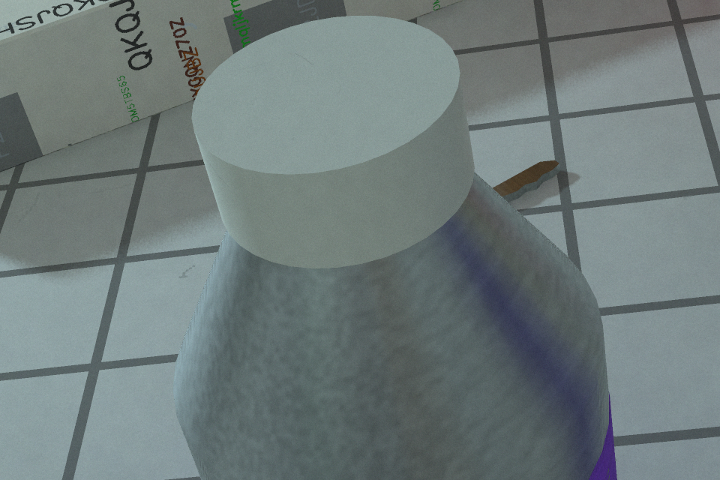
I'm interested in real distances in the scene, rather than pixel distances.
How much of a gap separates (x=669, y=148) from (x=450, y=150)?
0.678 feet

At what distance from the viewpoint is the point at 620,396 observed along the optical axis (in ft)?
0.927

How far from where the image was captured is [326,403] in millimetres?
153

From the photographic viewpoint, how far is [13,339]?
0.330 meters

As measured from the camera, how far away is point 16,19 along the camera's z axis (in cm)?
37.1

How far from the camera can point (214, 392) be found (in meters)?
0.163

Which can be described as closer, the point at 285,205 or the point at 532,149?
the point at 285,205

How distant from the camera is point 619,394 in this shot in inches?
11.15

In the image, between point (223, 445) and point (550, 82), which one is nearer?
point (223, 445)

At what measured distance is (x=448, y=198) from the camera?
0.149 m

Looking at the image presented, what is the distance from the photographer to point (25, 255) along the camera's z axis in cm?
35.5

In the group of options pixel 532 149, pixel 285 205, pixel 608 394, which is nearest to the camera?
pixel 285 205

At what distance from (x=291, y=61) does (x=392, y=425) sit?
0.141 ft

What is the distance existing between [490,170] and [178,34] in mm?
99

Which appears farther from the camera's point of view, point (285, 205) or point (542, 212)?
point (542, 212)

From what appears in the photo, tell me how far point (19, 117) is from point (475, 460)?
255mm

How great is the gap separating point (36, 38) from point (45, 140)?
3.2 cm

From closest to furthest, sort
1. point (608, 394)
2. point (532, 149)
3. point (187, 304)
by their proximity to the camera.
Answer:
point (608, 394), point (187, 304), point (532, 149)

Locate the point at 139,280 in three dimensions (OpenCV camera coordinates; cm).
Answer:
(-5.5, 1.0, 33.9)

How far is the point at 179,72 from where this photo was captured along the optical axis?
38.9 centimetres

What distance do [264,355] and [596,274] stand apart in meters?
0.169

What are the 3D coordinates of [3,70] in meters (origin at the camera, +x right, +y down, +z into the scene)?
(-0.096, -0.046, 0.368)

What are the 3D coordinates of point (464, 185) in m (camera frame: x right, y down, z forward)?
(0.012, -0.006, 0.152)
